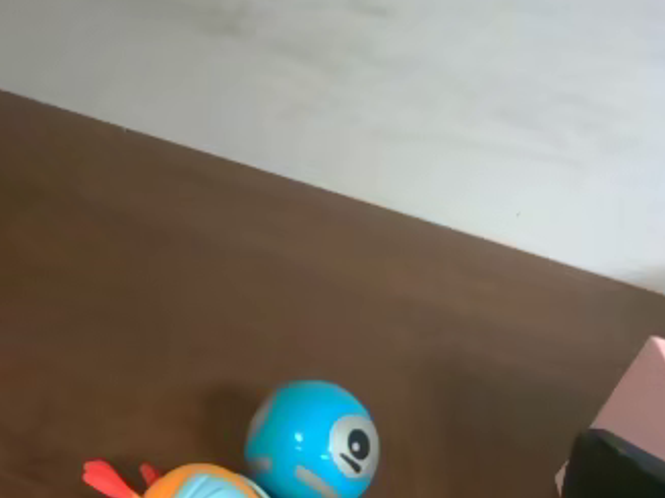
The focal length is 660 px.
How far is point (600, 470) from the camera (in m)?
0.087
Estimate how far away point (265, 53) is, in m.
0.592
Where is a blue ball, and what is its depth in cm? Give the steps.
Position in the image: (312, 436)
Endpoints: (262, 405), (364, 489)
Size in pixels = sqrt((364 - 262)^2 + (489 - 405)^2) = 132 px
Actual size ≈ 5.4 cm
Distance = focal length * actual size / size in pixels = 660 * 5.4 / 132 = 27.0 cm
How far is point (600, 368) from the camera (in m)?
0.467
